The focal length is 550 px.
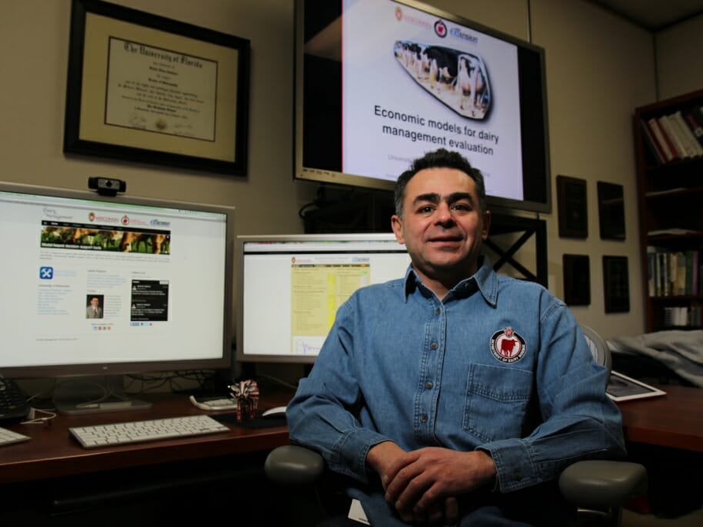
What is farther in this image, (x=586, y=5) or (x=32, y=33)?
(x=586, y=5)

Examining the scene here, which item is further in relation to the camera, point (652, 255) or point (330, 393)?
point (652, 255)

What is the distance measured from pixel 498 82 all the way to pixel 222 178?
1.23 meters

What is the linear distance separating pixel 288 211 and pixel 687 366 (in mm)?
1527

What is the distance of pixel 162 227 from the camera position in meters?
1.44

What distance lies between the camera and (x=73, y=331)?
1308mm

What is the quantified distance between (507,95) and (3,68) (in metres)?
1.82

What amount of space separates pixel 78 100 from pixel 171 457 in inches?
44.8

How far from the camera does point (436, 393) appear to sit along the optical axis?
104 centimetres

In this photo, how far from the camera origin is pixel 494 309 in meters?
1.10

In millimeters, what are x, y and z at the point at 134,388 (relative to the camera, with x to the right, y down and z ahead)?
(-646, 373, 1624)

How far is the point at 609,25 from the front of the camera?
3261mm

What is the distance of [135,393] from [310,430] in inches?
32.1

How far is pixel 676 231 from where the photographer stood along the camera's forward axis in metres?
3.08

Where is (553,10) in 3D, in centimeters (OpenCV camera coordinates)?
(109, -136, 296)

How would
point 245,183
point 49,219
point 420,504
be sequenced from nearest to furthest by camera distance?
point 420,504, point 49,219, point 245,183

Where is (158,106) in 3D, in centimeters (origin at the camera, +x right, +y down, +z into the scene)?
(-61, -50, 173)

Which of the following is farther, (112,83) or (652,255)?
(652,255)

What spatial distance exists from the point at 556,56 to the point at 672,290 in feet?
4.76

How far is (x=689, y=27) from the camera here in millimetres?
3365

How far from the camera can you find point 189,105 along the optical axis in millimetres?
1784

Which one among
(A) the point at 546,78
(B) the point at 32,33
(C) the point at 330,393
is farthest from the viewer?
(A) the point at 546,78

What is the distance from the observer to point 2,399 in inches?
44.7
